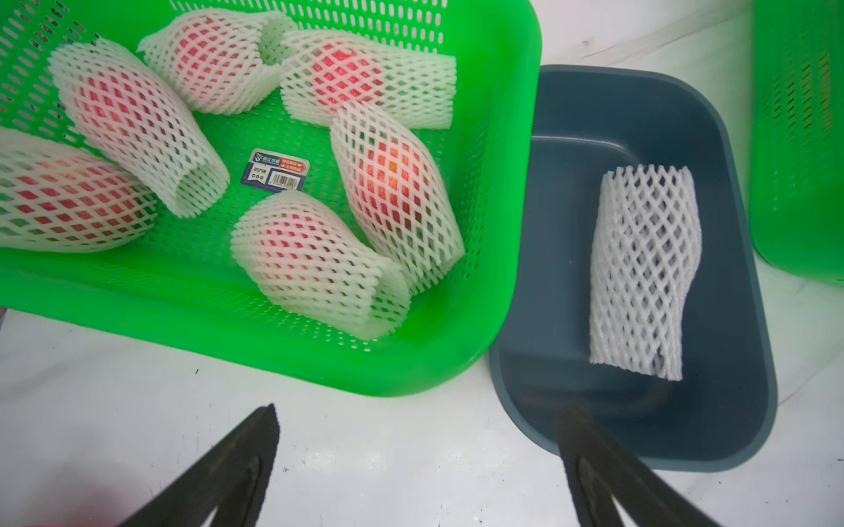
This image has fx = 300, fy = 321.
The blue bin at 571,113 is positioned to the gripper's right.
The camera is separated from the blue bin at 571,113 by 246mm.
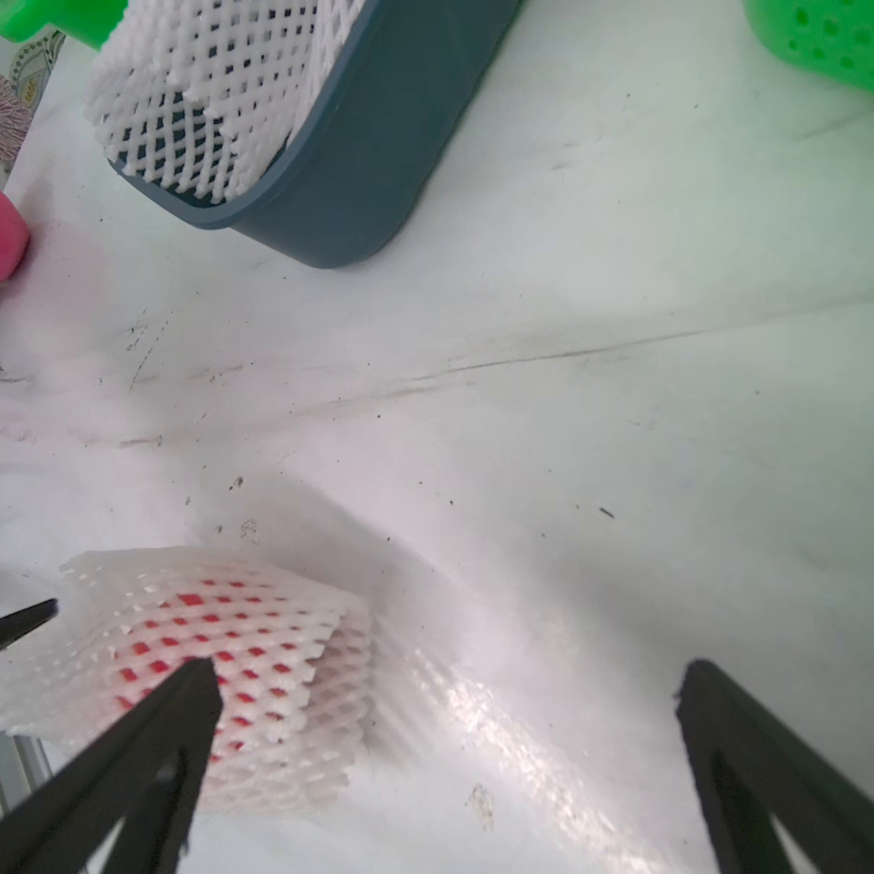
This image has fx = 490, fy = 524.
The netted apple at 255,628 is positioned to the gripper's left.
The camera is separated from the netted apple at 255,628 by 163mm.
